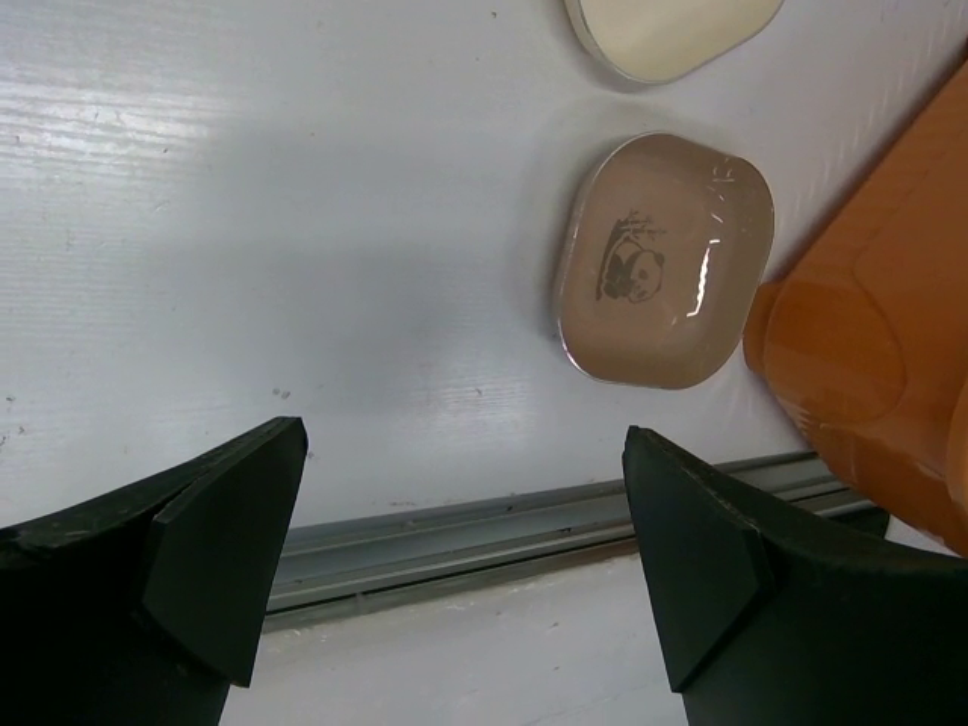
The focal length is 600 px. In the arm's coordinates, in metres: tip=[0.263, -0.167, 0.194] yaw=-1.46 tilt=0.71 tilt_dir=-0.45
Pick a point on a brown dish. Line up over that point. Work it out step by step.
Brown dish: pixel (670, 235)
Going straight down, the gripper lands at: (327, 306)
Error right in the picture ≈ 0.217 m
Error up in the picture ≈ 0.030 m
Picture right, in the arm's axes = (cos(yaw), sin(yaw)) = (cos(-1.46), sin(-1.46)) = (0.111, -0.994)
Picture up, in the arm's axes = (-sin(yaw), cos(yaw)) = (0.994, 0.111)
Move = error right × picture right + error up × picture up = 0.217 × (0.111, -0.994) + 0.030 × (0.994, 0.111) = (0.054, -0.212) m
Target = tip + move = (0.263, -0.167) + (0.054, -0.212) = (0.317, -0.379) m
Length of the move = √(0.054² + (-0.212)²) = 0.219 m
Lined up before the move (within 0.02 m)? 0.219 ≥ 0.02, so no
